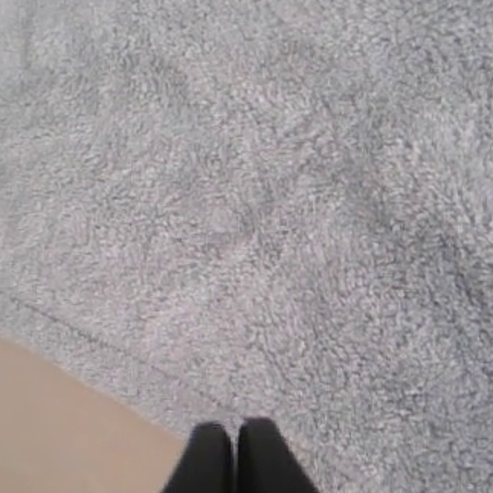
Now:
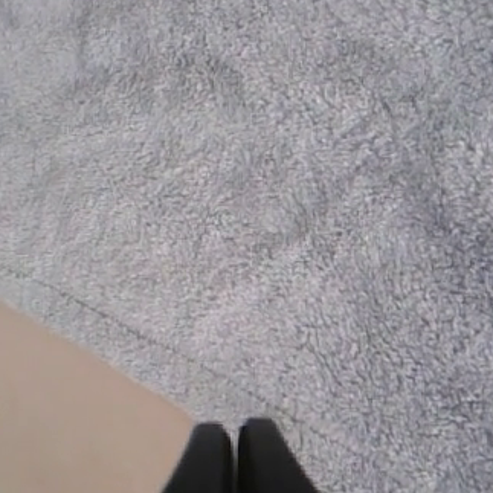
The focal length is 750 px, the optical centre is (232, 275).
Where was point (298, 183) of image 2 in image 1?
[244, 183]
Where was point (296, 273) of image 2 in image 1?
[244, 273]
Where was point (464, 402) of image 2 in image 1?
[408, 395]
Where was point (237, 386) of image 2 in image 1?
[188, 387]
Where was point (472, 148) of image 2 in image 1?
[410, 146]
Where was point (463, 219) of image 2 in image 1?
[402, 215]
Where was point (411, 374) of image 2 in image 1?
[357, 370]
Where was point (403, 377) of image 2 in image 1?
[350, 373]
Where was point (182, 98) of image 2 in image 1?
[127, 99]
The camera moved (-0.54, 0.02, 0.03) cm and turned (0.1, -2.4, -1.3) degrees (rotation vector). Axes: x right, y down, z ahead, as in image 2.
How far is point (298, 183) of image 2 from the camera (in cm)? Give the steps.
Same point in image 1: (244, 183)
Lens distortion: small
With the camera's turn undone = (244, 183) rotated by (-0.1, 2.4, 1.3) degrees = (278, 185)
Shift in x = 278 − 298 = -20 px
Pixels from centre = 278 − 232 = 46 px
Depth = (focal length × move right − pixels from centre × move ahead) / shift = (750 × (-0.54) − 46 × 0.03) / (-20) = (-405 − 1.38) / (-20) = -406.38 / (-20) = 20.3 cm
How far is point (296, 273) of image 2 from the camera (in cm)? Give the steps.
Same point in image 1: (244, 273)
Lens distortion: small
With the camera's turn undone = (244, 273) rotated by (-0.1, 2.4, 1.3) degrees = (275, 275)
Shift in x = 275 − 296 = -21 px
Pixels from centre = 275 − 232 = 43 px
Depth = (focal length × move right − pixels from centre × move ahead) / shift = (750 × (-0.54) − 43 × 0.03) / (-21) = (-405 − 1.29) / (-21) = -406.29 / (-21) = 19.3 cm
